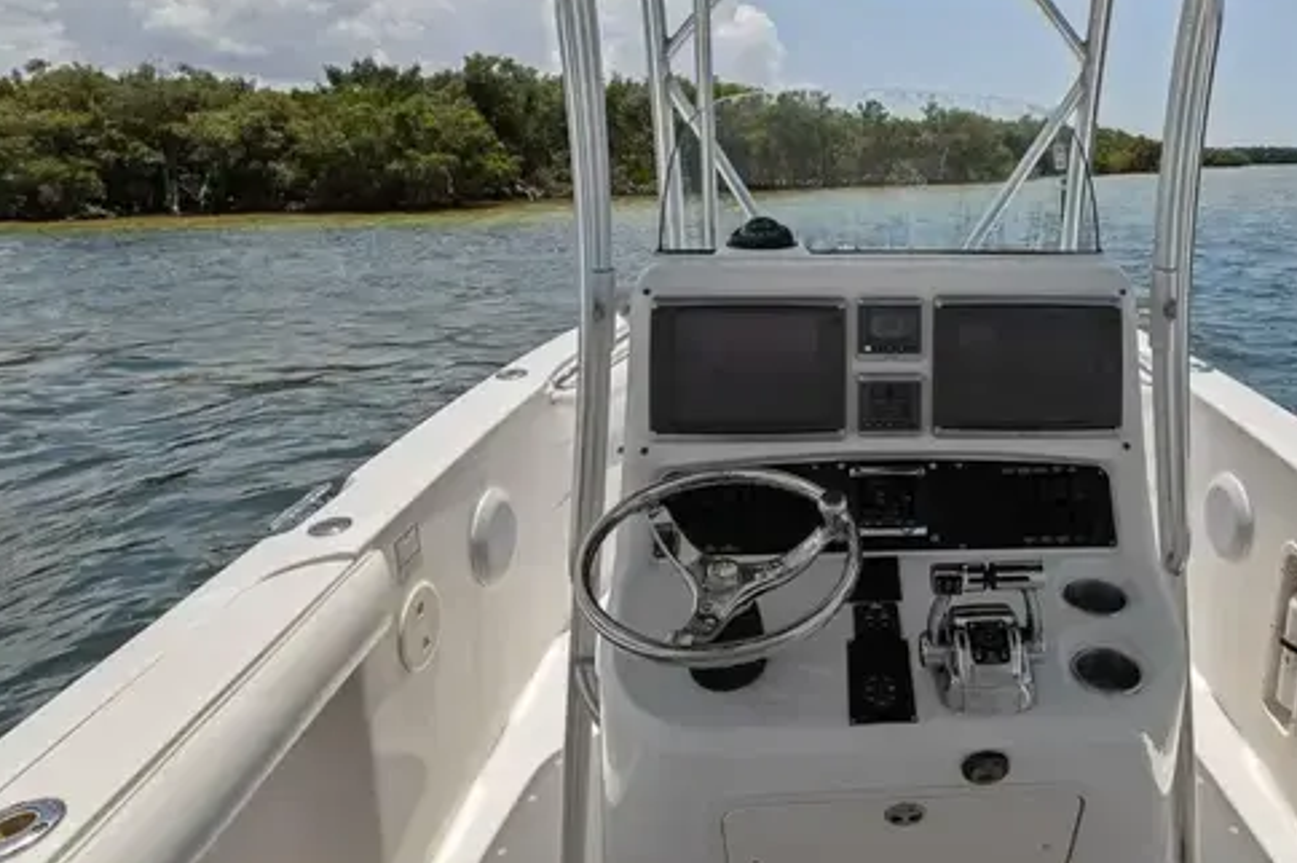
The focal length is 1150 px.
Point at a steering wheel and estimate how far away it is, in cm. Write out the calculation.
Pixel: (722, 572)
Endpoints: (577, 601), (858, 545)
Size in pixels = √((858 − 577)² + (601 − 545)²) = 287 px
Physical size ≈ 38.0 cm
Depth = focal length × physical size ÷ size in pixels = 1150 × 38.0 ÷ 287 = 152.3 cm
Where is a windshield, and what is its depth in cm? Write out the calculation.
Pixel: (880, 172)
Endpoints: (671, 167), (1089, 178)
Size in pixels = √((1089 − 671)² + (178 − 167)²) = 418 px
Physical size ≈ 82.9 cm
Depth = focal length × physical size ÷ size in pixels = 1150 × 82.9 ÷ 418 = 228.1 cm
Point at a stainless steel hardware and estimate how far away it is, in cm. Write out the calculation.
Pixel: (984, 636)
Endpoints: (982, 711), (987, 564)
Size in pixels = √((987 − 982)² + (711 − 564)²) = 147 px
Physical size ≈ 20.5 cm
Depth = focal length × physical size ÷ size in pixels = 1150 × 20.5 ÷ 147 = 160.4 cm
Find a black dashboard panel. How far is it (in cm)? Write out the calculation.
Pixel: (917, 507)
Endpoints: (671, 513), (1110, 502)
Size in pixels = √((1110 − 671)² + (513 − 502)²) = 439 px
Physical size ≈ 70.9 cm
Depth = focal length × physical size ÷ size in pixels = 1150 × 70.9 ÷ 439 = 185.7 cm
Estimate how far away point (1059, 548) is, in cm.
184.0
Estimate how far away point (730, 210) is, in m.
2.268
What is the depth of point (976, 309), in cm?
191.3
